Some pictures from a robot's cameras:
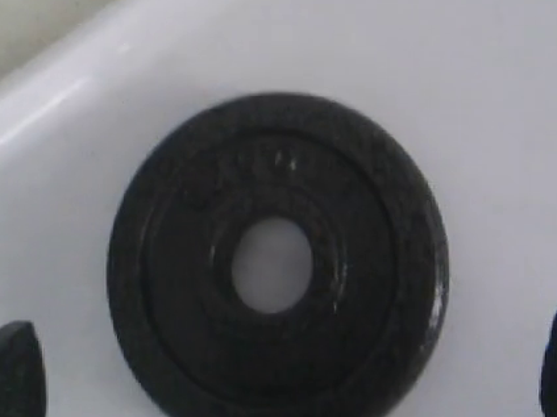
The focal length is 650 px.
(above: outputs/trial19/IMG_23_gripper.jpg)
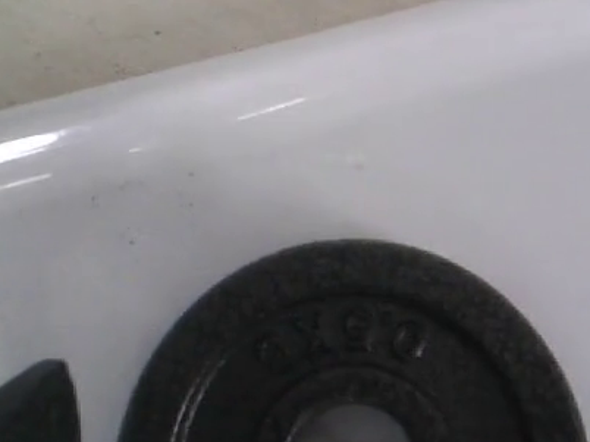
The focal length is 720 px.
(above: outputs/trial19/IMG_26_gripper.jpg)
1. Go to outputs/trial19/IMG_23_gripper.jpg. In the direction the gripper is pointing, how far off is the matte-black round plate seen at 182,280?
5cm
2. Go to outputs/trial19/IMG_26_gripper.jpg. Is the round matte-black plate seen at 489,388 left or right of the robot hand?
right
